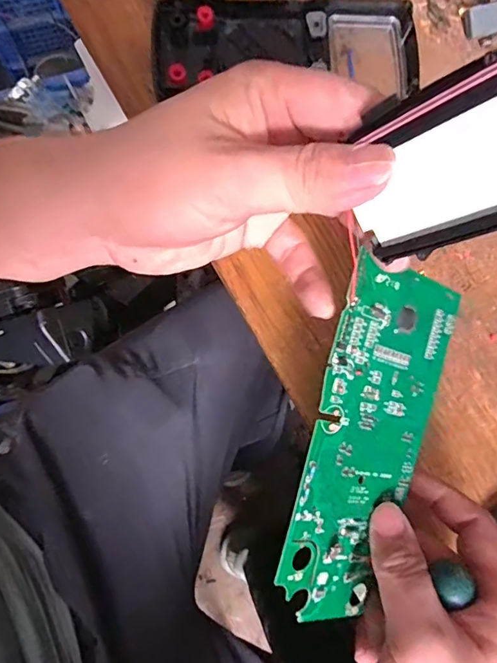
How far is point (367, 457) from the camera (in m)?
0.23
